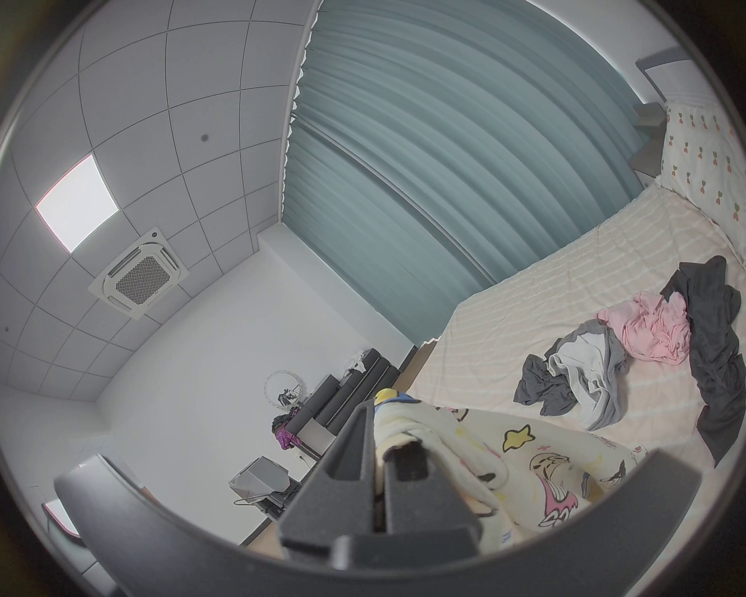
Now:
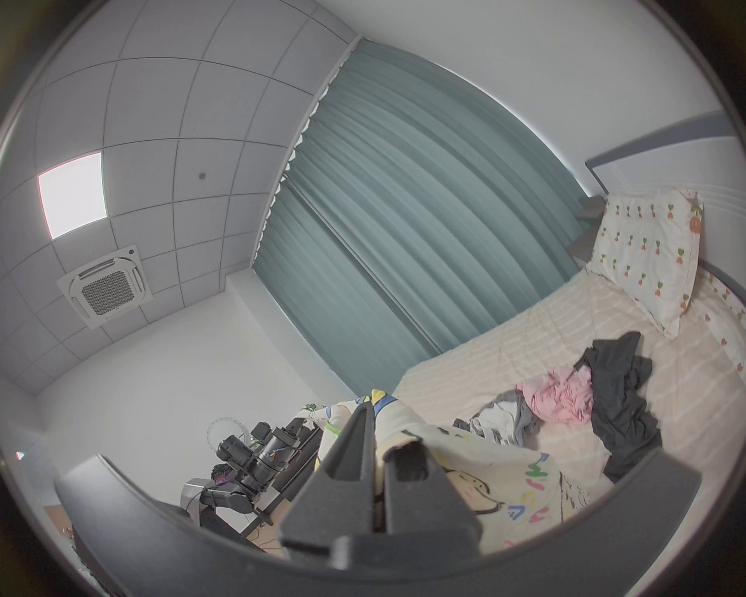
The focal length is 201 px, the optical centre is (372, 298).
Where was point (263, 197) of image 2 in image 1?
[276, 144]
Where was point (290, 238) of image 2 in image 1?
[314, 179]
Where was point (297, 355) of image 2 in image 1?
[341, 301]
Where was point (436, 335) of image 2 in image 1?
[488, 263]
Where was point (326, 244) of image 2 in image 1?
[355, 177]
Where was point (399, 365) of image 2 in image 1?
[448, 300]
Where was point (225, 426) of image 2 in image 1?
[280, 378]
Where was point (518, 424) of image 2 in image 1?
[610, 361]
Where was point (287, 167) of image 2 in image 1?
[294, 106]
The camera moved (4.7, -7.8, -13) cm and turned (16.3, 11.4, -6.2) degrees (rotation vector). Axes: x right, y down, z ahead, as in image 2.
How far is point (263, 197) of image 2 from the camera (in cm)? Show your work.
Same point in image 1: (276, 144)
Lens distortion: too large to triangulate
Depth by eye ≈ 210.9 cm
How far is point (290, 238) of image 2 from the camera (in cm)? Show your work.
Same point in image 1: (314, 179)
Lens distortion: too large to triangulate
Depth by eye ≈ 226.8 cm
